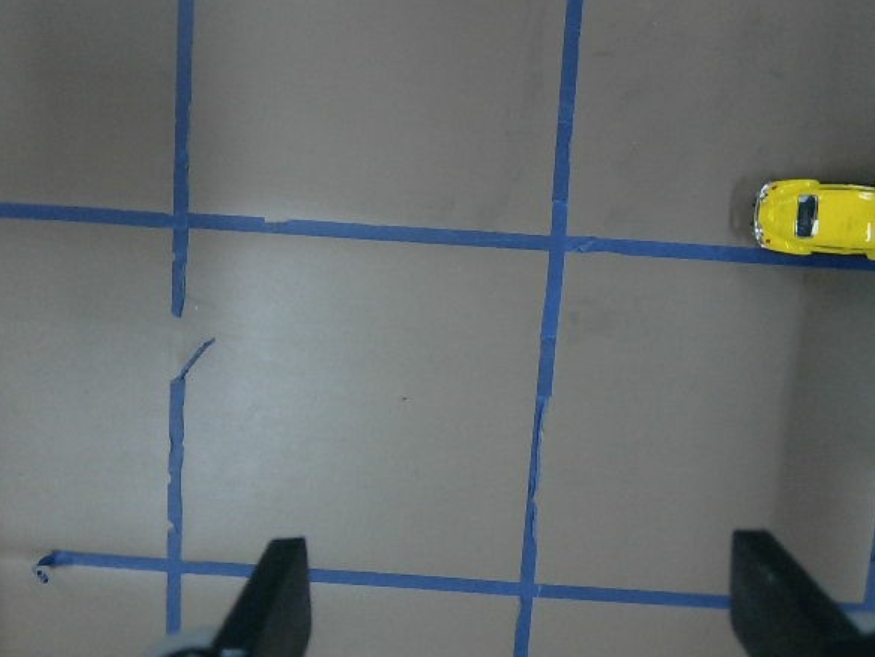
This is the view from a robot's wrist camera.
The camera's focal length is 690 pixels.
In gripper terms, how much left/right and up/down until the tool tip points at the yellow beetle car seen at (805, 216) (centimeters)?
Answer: Go 19.3 cm to the right and 8.3 cm up.
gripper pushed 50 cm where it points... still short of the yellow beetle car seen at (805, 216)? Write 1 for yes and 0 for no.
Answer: 0
